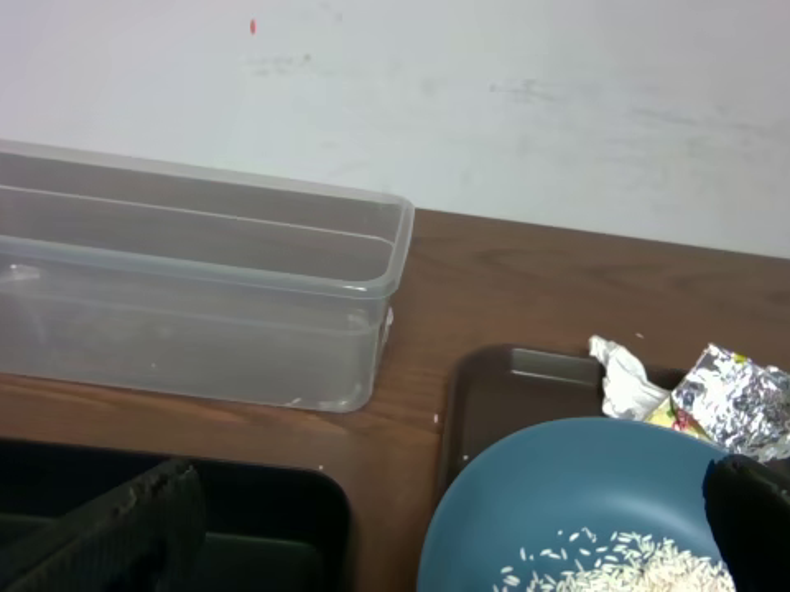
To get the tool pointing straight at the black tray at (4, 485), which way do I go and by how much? left 19.9 cm, down 10.7 cm
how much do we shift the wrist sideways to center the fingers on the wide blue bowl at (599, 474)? right 8.1 cm
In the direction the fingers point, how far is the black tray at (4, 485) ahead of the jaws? 10.3 cm
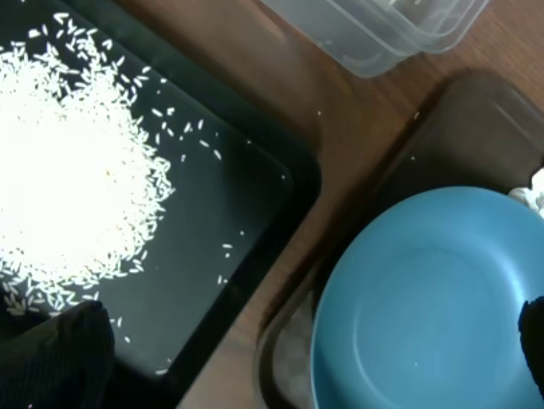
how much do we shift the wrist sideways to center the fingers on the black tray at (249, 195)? left 4.3 cm
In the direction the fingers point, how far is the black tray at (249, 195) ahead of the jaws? 18.3 cm
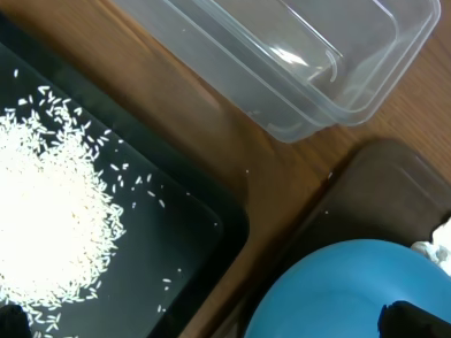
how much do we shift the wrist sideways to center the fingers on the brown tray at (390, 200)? right 17.2 cm
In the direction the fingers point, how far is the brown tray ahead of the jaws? 23.3 cm
